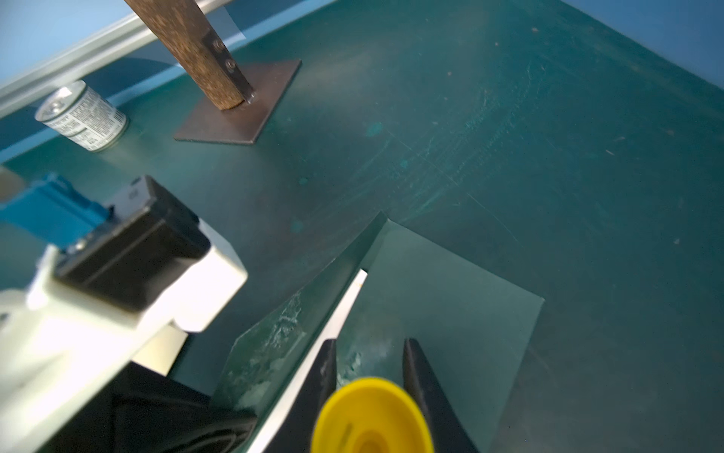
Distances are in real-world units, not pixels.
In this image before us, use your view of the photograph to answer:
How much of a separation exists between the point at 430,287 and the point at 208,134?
0.337m

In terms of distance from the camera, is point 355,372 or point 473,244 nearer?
point 355,372

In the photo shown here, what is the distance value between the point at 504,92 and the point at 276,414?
0.320 m

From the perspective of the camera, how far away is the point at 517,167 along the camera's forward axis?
21.1 cm

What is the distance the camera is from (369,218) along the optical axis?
0.221 m

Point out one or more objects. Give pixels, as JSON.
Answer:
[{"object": "glue stick", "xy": [372, 416]}]

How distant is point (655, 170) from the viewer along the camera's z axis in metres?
0.183

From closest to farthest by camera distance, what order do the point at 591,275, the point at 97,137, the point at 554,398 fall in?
the point at 554,398, the point at 591,275, the point at 97,137

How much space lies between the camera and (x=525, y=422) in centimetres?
13.6

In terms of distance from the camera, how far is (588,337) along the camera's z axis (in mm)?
147

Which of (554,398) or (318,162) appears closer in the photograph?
(554,398)

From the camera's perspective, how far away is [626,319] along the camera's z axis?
147 mm

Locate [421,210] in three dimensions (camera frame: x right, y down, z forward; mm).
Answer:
(50, -1, 213)

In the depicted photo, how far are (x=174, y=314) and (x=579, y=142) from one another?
287 mm

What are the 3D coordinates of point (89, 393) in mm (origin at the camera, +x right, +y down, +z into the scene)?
(-83, 52, 77)

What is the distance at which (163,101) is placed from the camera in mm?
433

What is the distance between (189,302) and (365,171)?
181 mm

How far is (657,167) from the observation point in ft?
0.603
